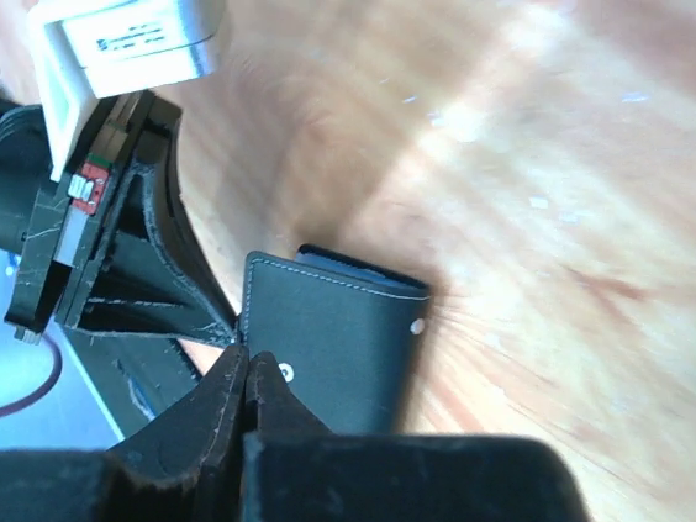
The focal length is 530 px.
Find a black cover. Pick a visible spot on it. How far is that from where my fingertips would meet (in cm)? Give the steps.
Where the fingertips would meet: pixel (249, 357), depth ≈ 14.9 cm
Black cover: pixel (332, 315), depth ≈ 22.3 cm
Ahead = object depth − fingertip depth = 22.3 − 14.9 = 7.4 cm
Right of the fingertips ≈ 3.2 cm
Down from the fingertips ≈ -0.9 cm
Straight-line distance = √(ahead² + right² + down²) = √(7.4² + 3.2² + (-0.9)²) = 8.1 cm
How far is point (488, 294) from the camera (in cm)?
20.1
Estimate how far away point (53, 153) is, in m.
0.17
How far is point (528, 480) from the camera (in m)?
0.03
